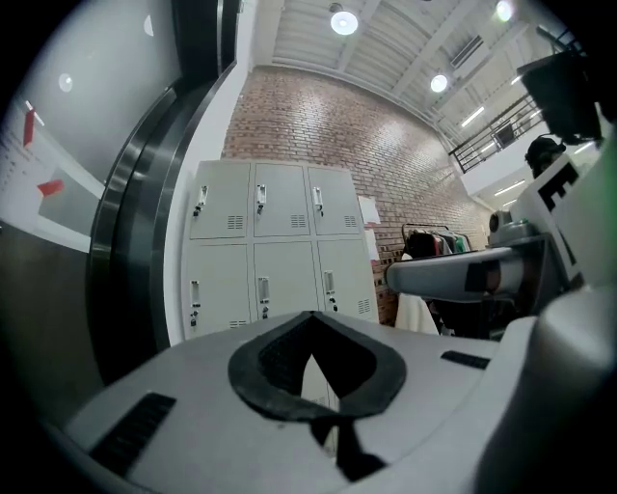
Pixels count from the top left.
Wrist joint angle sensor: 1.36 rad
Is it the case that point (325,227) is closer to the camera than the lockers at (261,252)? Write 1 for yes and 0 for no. 0
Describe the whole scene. Light grey lockers stand against a brick wall in a room with a high white ceiling and bright lights. Clothes hang on a rack to the right, near part of a robot arm, and a shiny metal frame is on the left. The gripper fills the bottom of the view.
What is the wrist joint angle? 1.36 rad
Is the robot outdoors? No, it's indoors.
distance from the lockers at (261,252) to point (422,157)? 349.6 cm
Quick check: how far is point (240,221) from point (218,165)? 35.7 cm
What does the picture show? A wide-angle view from a robot's wrist shows a bank of light grey lockers against a brick wall, with part of the gripper in the foreground.
